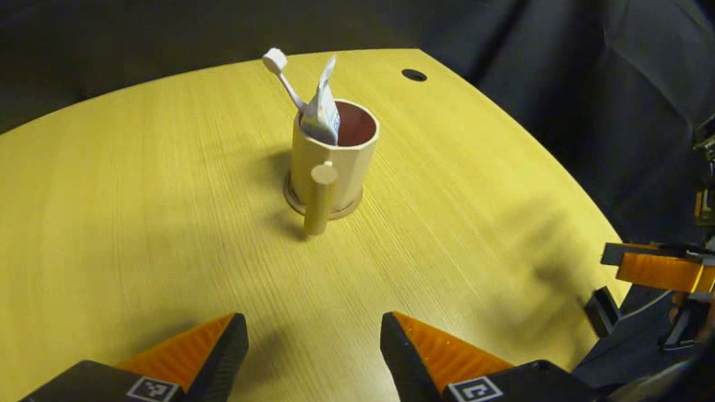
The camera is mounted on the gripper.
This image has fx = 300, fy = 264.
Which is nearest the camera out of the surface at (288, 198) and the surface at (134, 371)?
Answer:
The surface at (134, 371) sits closer.
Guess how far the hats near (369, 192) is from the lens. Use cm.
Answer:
No hats in view, so I can't say.
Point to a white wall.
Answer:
I don't see the white wall anywhere in the frame.
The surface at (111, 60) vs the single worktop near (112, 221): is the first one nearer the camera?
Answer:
Nope
